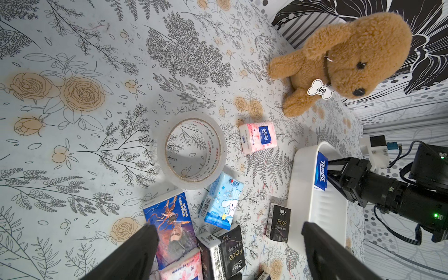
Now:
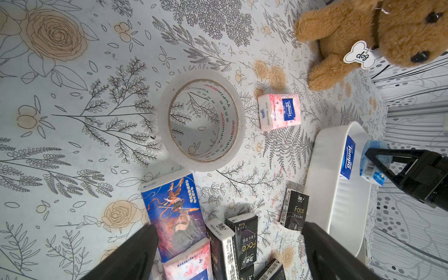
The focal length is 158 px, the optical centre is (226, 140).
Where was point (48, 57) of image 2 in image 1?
[77, 110]
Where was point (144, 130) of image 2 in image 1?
[145, 159]
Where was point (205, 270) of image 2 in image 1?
[196, 277]
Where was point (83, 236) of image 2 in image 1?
[94, 248]
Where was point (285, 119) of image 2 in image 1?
[262, 143]
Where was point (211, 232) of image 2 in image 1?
[201, 242]
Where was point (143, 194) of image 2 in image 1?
[144, 210]
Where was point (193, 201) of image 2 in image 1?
[185, 215]
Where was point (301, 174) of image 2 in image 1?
[283, 190]
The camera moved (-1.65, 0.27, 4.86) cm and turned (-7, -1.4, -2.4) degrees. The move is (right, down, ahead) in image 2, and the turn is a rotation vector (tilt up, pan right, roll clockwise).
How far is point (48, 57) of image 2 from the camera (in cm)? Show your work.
Same point in image 1: (77, 110)
Lens distortion: small, but non-square pixels can throw off triangulation
Estimated depth: about 13.2 cm
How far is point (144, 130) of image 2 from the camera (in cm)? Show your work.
Same point in image 1: (145, 159)
Lens distortion: small
With the camera's turn undone = (145, 159) rotated by (7, 1.4, 2.4) degrees = (150, 136)
Disparity in x = 150 - 144 = 6 px, too small to triangulate
Estimated depth: about 17.1 cm
